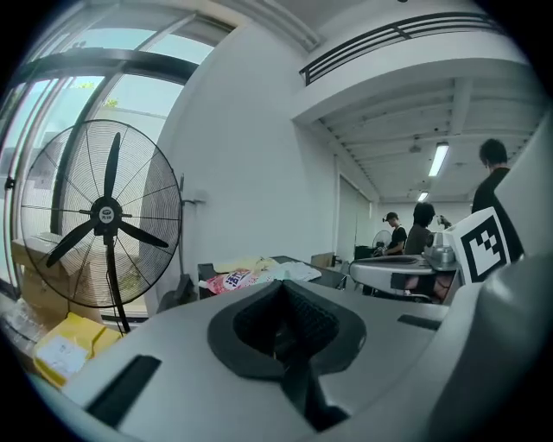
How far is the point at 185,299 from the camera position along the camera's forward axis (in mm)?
590

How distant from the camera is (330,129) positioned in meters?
1.70

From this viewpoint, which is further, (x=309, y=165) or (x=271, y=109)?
(x=309, y=165)

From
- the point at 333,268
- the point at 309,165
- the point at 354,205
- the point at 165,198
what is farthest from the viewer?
the point at 354,205

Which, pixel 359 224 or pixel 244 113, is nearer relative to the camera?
pixel 244 113

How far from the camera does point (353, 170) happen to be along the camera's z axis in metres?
2.58

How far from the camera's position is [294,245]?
4.576ft

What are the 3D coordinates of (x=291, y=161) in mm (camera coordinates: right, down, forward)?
(147, -618, 1334)

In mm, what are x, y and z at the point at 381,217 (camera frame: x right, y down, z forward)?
(3955, -72, 4225)

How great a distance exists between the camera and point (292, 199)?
1.36 m

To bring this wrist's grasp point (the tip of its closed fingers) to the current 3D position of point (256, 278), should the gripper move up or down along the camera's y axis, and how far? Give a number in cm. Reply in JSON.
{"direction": "down", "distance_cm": 12.9}

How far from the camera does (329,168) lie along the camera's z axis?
6.309 ft

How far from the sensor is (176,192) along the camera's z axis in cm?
59.0

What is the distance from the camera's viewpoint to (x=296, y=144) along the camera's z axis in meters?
1.39

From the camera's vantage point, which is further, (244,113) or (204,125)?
(244,113)

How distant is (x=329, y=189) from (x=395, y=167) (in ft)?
6.55

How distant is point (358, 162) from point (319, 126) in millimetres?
1526

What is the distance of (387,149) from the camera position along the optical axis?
5.888 ft

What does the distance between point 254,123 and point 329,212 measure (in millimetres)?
1554

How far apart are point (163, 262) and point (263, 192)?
0.88m

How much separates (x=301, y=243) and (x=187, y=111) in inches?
63.33

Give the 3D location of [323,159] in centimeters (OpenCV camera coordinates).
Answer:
(68.3, -89.8, 179.6)

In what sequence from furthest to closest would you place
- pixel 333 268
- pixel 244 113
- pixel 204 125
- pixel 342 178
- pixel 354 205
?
pixel 354 205 → pixel 342 178 → pixel 333 268 → pixel 244 113 → pixel 204 125

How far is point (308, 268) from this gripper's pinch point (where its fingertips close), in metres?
0.57

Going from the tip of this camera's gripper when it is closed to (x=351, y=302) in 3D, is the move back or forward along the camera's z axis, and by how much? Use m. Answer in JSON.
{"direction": "back", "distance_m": 0.045}

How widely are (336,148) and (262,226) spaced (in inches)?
74.13

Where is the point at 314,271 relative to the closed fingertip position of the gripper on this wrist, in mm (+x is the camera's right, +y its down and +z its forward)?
(164, 197, 474)
